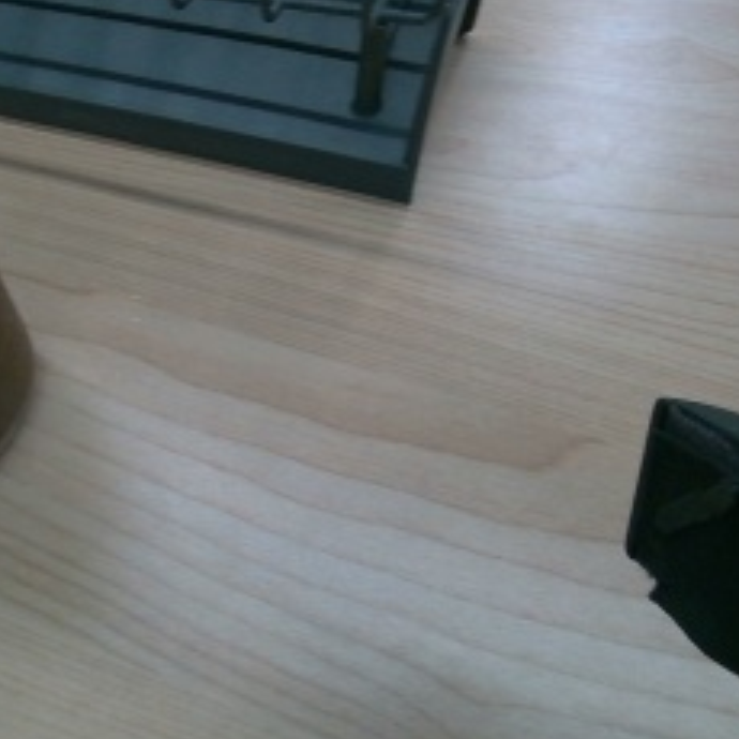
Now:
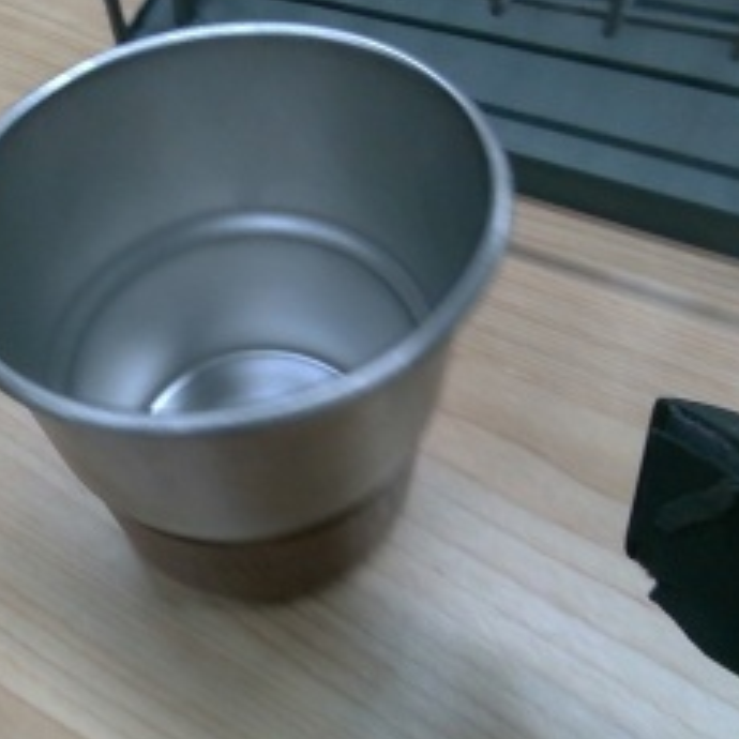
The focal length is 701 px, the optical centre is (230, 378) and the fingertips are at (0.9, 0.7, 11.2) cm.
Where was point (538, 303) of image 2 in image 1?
[167, 240]
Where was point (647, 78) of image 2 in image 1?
[213, 37]
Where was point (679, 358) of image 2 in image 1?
[272, 270]
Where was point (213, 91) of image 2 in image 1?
out of view
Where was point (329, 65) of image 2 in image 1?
out of view
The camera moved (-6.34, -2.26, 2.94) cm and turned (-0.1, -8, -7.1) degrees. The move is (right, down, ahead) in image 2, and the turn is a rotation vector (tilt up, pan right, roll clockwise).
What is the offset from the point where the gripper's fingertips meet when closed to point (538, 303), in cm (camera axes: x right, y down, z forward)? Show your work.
Match in image 1: (167, 240)
Lens distortion: small
With the camera's turn undone = (167, 240) rotated by (0.1, 8, 7.1) degrees = (282, 238)
Shift in x = 282 − 538 = -256 px
Pixels from centre = 282 − 230 = 52 px
Depth = (focal length × move right − pixels from centre × move ahead) / shift = (701 × (-6.34) − 52 × 2.94) / (-256) = (-4444.34 − 152.88) / (-256) = -4597.22 / (-256) = 18.0 cm
Right of the camera = (x − centre x) × depth / focal length = (538 − 230) × 18.0 / 701 = 7.9 cm
Down from the camera = (y − centre y) × depth / focal length = (303 − 378) × 18.0 / 701 = -1.9 cm
Offset = (right, down, depth) − fingertips = (7.9, -1.9, 18.0) − (0.9, 0.7, 11.2) = (7.0, -2.6, 6.8) cm
Is that point where the fingertips would close? no
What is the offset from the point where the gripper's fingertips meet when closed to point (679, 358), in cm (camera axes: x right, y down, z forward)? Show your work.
Match in image 1: (272, 270)
Lens distortion: small
With the camera's turn undone = (272, 270) rotated by (0.1, 8, 7.1) degrees = (385, 279)
Shift in x = 385 − 679 = -294 px
Pixels from centre = 385 − 230 = 155 px
Depth = (focal length × move right − pixels from centre × move ahead) / shift = (701 × (-6.34) − 155 × 2.94) / (-294) = (-4444.34 − 455.7) / (-294) = -4900.04 / (-294) = 16.7 cm
Right of the camera = (x − centre x) × depth / focal length = (679 − 230) × 16.7 / 701 = 10.7 cm
Down from the camera = (y − centre y) × depth / focal length = (358 − 378) × 16.7 / 701 = -0.5 cm
Offset = (right, down, depth) − fingertips = (10.7, -0.5, 16.7) − (0.9, 0.7, 11.2) = (9.8, -1.2, 5.5) cm
Is that point where the fingertips would close? no
